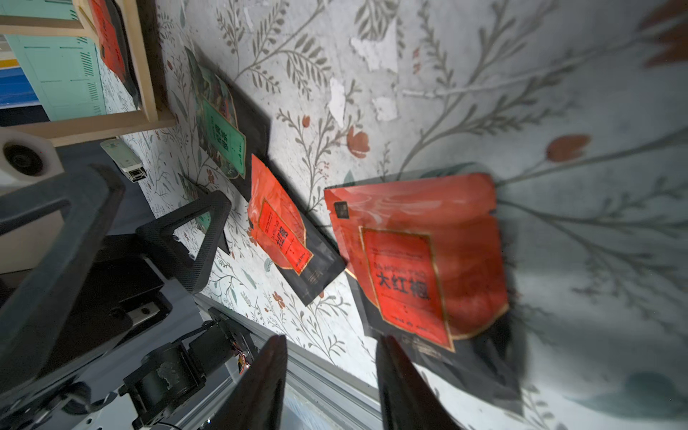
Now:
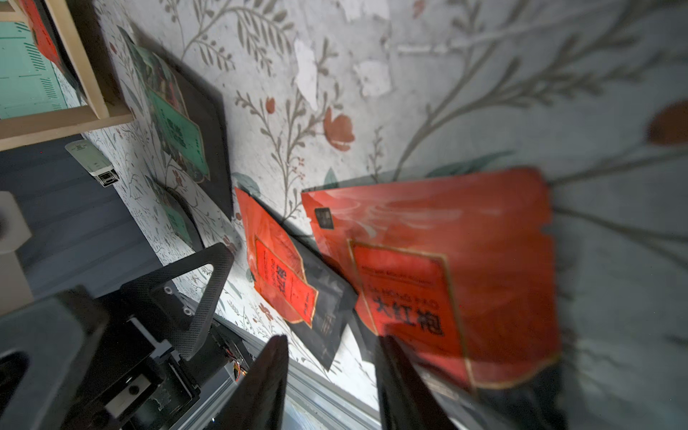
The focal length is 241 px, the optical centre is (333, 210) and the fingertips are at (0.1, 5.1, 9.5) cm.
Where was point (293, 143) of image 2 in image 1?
[321, 151]
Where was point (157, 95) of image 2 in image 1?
[211, 105]
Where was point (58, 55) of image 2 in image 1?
[125, 66]
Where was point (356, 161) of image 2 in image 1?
[370, 166]
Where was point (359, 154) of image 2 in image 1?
[372, 161]
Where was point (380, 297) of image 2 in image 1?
[382, 272]
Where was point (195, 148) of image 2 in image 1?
[237, 152]
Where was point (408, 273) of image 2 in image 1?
[404, 250]
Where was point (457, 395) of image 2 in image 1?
[439, 354]
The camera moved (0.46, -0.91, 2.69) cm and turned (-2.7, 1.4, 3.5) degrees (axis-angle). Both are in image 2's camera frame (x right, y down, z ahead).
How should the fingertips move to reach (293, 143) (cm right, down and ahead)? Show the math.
In image 1: (321, 151)
Lens distortion: small
Without the rotation = (321, 151) rotated by (2.7, -1.4, -3.5) degrees = (311, 140)
Parallax in x = 311 - 293 = 18 px
Pixels from centre = 311 - 333 = -22 px
Depth = (focal length * move right - pixels from centre * move ahead) / parallax = (241 * 0.46 - (-22) * 2.69) / 18 = (110.86 - (-59.18)) / 18 = 170.04 / 18 = 9.4 cm
Right of the camera ~ -1.6 cm
Down from the camera ~ -2.4 cm
From the fingertips = (right, down, depth) - fingertips = (-1.6, -2.4, 9.4) - (0.1, 5.1, 9.5) = (-1.7, -7.5, -0.1) cm
Between the fingers? no
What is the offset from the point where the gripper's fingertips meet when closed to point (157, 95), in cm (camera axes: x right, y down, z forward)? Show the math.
In image 1: (211, 105)
Lens distortion: small
Without the rotation = (211, 105) rotated by (2.7, -1.4, -3.5) degrees = (194, 98)
Parallax in x = 194 - 157 = 37 px
Pixels from centre = 194 - 333 = -139 px
Depth = (focal length * move right - pixels from centre * move ahead) / parallax = (241 * 0.46 - (-139) * 2.69) / 37 = (110.86 - (-373.91)) / 37 = 484.77 / 37 = 13.1 cm
Right of the camera ~ -9.6 cm
Down from the camera ~ -5.8 cm
From the fingertips = (right, down, depth) - fingertips = (-9.6, -5.8, 13.1) - (0.1, 5.1, 9.5) = (-9.7, -10.9, 3.6) cm
Between the fingers? no
